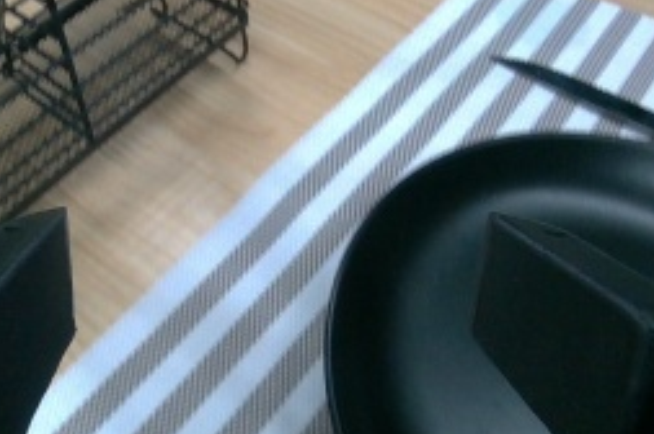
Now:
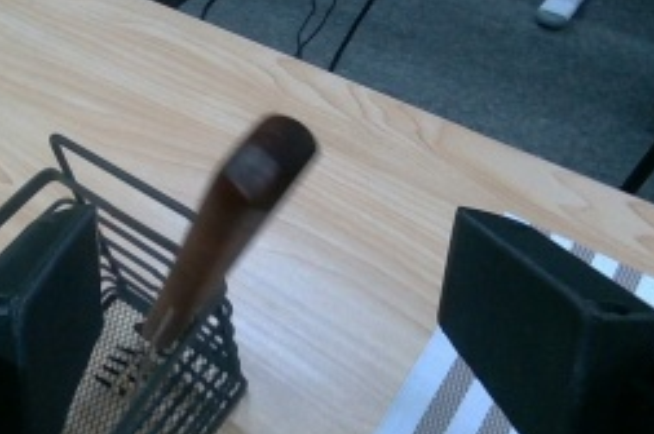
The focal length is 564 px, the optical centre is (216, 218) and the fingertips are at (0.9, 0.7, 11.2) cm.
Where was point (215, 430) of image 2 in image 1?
[194, 67]
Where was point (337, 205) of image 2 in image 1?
out of view
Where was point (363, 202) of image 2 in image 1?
out of view
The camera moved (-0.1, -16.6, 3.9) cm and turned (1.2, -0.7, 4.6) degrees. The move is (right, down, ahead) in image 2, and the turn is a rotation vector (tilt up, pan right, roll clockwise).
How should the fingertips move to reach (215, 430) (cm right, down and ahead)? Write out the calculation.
Same point in image 1: (194, 67)
Lens distortion: small
With the camera's turn undone = (194, 67) rotated by (-1.2, 0.7, -4.6) degrees = (189, 82)
Disparity in y = 82 - 430 = -348 px
Pixels from centre = 82 - 218 = -136 px
Depth = (focal length * move down - pixels from centre * move ahead) / disparity = (564 * (-16.6) - (-136) * 3.9) / (-348) = (-9362.4 - (-530.4)) / (-348) = -8832 / (-348) = 25.4 cm
Right of the camera = (x - centre x) * depth / focal length = (215 - 216) * 25.4 / 564 = 0.0 cm
Down from the camera = (y - centre y) * depth / focal length = (430 - 218) * 25.4 / 564 = 9.5 cm
From the fingertips = (right, down, depth) - fingertips = (0.0, 9.5, 25.4) - (0.9, 0.7, 11.2) = (-0.9, 8.8, 14.2) cm
Would the fingertips close on that exact spot? no
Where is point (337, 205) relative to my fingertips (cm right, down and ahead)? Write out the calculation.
Same point in image 1: out of view, so can't triangulate
Depth ≈ 33.0 cm
Right of the camera = (x - centre x) * depth / focal length = (337 - 216) * 33.0 / 564 = 7.1 cm
Down from the camera = (y - centre y) * depth / focal length = (205 - 218) * 33.0 / 564 = -0.8 cm
From the fingertips = (right, down, depth) - fingertips = (7.1, -0.8, 33.0) - (0.9, 0.7, 11.2) = (6.2, -1.5, 21.8) cm
Would the fingertips close on that exact spot? no
